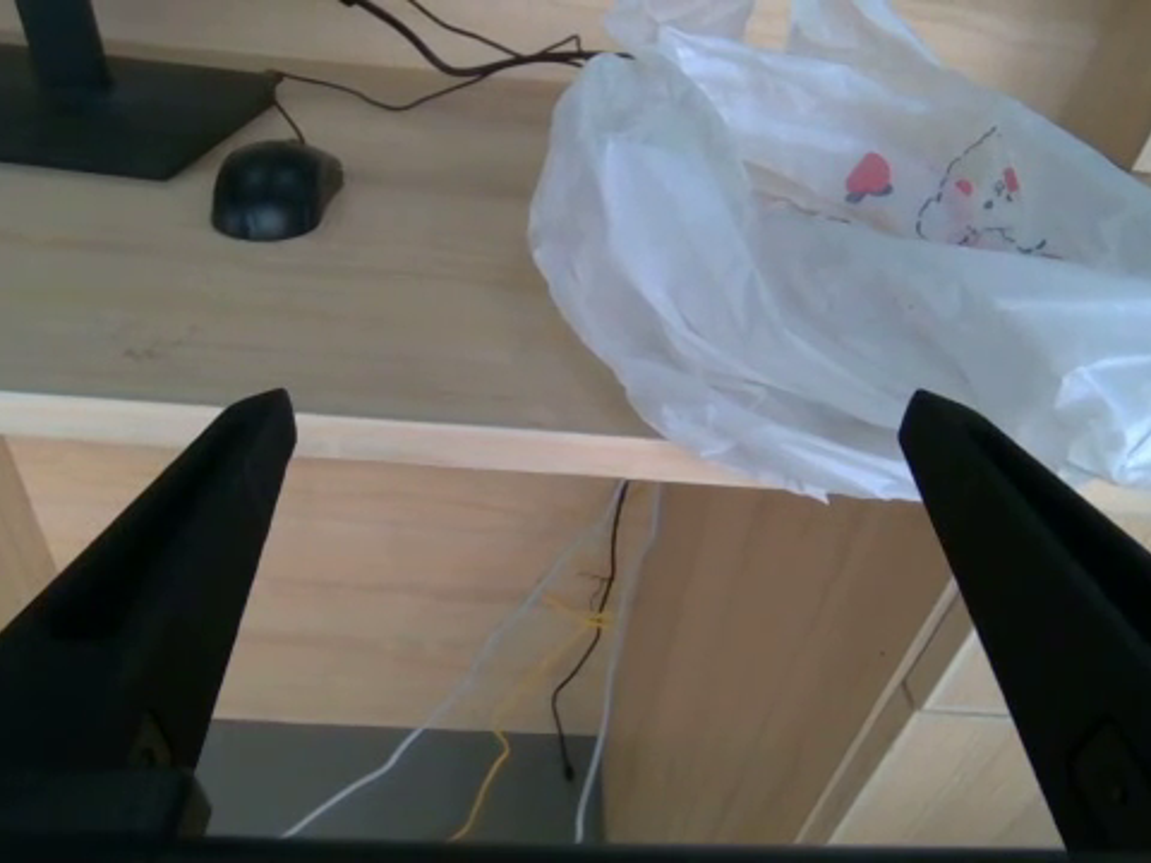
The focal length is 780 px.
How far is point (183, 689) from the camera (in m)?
0.088
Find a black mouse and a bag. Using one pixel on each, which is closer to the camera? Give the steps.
Black mouse: pixel (276, 178), depth ~ 36.3 cm
Bag: pixel (830, 238), depth ~ 20.4 cm
Depths: 20.4 < 36.3
Closer: bag
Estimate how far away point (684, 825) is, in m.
0.699
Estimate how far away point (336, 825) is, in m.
1.034
